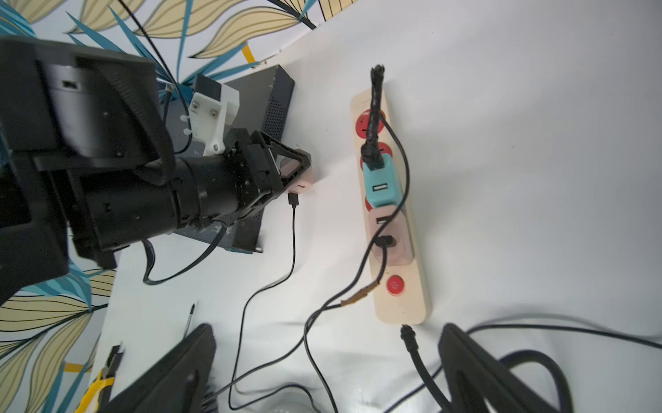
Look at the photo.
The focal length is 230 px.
Input: How far is the fingertip position from the power strip in centimeters? Answer in a sentence.
Output: The gap is 13.8 centimeters.
